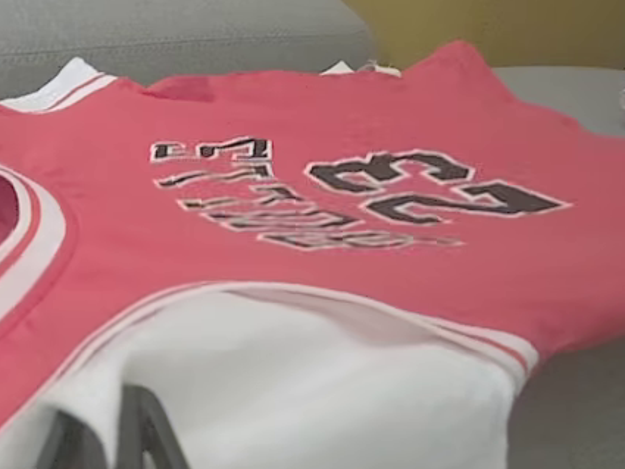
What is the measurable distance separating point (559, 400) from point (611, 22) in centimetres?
77.2

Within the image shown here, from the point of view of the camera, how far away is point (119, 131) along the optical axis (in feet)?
1.200

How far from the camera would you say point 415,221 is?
0.312 metres

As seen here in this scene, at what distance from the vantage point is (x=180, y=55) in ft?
2.252

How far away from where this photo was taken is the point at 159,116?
0.395 m

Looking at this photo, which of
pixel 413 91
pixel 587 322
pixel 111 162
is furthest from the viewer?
pixel 413 91

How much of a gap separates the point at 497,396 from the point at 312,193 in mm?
176

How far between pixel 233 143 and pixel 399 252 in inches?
5.46

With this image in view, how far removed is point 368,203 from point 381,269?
8.8 cm

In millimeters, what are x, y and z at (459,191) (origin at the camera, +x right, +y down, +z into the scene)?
(62, -17, 352)

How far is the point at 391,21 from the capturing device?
0.913 m

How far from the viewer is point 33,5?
62.8 centimetres

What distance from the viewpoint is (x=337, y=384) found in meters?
0.152

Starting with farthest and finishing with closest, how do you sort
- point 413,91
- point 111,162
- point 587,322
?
point 413,91
point 111,162
point 587,322

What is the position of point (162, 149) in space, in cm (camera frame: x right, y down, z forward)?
(-7.2, -4.2, 35.3)

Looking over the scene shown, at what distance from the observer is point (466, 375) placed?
169 mm

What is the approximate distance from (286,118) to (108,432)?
1.147 ft

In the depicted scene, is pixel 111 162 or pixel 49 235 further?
pixel 111 162

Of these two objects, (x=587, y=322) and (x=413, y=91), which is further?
(x=413, y=91)

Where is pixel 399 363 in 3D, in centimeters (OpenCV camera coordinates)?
(1.8, 2.8, 16.4)

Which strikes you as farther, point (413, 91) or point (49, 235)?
point (413, 91)

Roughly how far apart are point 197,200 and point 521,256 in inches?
4.74

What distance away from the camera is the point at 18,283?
8.49 inches
